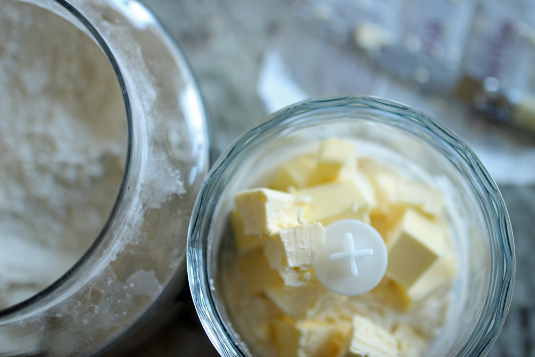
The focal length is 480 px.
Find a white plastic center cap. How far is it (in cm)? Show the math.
Location: (351, 258)
Opposite edges: (340, 294), (362, 221)
Span in pixels = √((362 - 340)² + (294 - 221)²) = 76 px
Physical span ≈ 2.3 cm
Distance from the camera = focal length × physical span / span in pixels = 480 × 2.3 / 76 = 14.5 cm
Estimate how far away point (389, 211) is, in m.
0.172
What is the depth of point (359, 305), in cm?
16.3
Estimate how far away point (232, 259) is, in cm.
17.3
